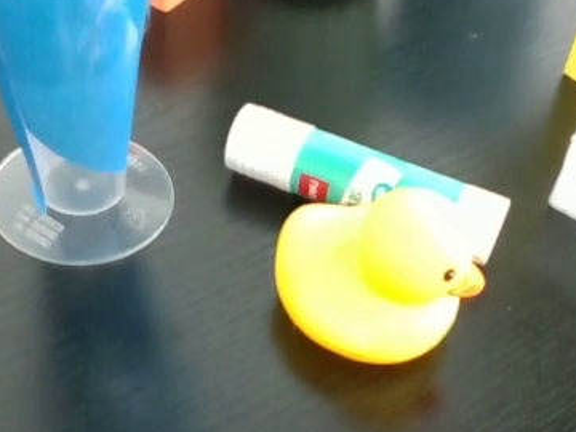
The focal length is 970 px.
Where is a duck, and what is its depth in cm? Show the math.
Pixel: (375, 276)
Edges: (279, 296), (474, 262)
Size in pixels = √((474 - 279)² + (296 - 262)²) = 198 px
Actual size ≈ 5.3 cm
Depth = focal length × actual size / size in pixels = 970 × 5.3 / 198 = 26.0 cm
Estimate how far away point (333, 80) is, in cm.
33.4
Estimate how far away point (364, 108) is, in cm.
32.6
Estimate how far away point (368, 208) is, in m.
0.261
